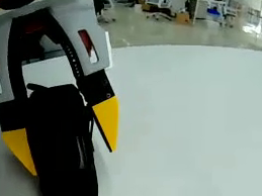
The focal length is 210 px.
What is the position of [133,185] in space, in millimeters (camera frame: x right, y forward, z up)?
(4, 179, -77)

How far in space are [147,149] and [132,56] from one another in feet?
0.941

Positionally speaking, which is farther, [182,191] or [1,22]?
[182,191]

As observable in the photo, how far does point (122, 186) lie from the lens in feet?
0.584

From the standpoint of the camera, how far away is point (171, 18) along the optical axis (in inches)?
174.49

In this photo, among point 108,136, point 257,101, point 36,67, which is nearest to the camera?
point 108,136

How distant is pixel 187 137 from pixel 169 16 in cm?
467.0

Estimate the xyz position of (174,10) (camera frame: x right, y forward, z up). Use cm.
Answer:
(96.3, 436.4, 194.6)

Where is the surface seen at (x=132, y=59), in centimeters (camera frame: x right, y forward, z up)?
(0.3, 44.3, 7.9)

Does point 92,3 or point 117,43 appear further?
point 117,43

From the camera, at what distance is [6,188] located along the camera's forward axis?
0.168 m

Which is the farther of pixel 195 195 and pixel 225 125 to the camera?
pixel 225 125

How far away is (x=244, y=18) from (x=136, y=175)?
5666mm

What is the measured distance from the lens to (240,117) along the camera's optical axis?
0.895ft

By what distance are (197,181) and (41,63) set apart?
16.76 inches

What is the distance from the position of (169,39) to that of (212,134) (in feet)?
10.725

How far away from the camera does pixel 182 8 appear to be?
4296 mm

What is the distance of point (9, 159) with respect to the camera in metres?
0.201

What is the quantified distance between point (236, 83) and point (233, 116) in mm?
119

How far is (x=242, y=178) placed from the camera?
0.187 meters

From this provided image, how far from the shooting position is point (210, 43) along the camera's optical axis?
11.062 ft

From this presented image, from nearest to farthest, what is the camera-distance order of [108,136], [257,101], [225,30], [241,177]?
[108,136] < [241,177] < [257,101] < [225,30]

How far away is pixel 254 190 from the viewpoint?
0.570 ft
